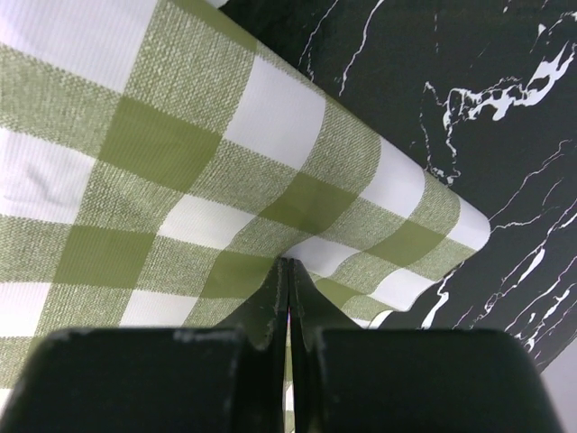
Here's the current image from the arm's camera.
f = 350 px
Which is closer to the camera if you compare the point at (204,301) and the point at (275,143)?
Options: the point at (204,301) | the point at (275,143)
the point at (275,143)
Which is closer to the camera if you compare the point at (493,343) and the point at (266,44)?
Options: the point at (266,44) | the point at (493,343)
the point at (493,343)
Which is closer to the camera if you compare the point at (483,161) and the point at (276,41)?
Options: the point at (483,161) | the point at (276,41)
the point at (276,41)
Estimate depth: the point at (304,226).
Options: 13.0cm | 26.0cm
13.0cm
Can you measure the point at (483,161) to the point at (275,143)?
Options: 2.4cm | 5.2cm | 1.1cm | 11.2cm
11.2cm
